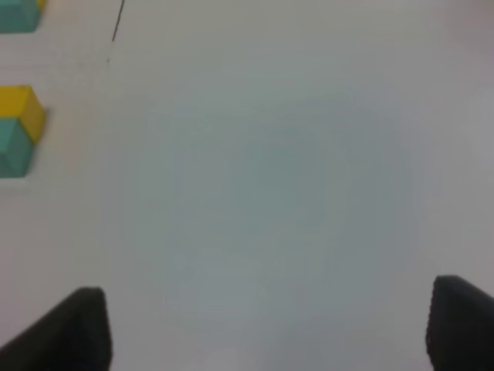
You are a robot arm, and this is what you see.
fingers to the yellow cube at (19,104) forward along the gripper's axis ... 34 centimeters
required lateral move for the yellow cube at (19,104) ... left
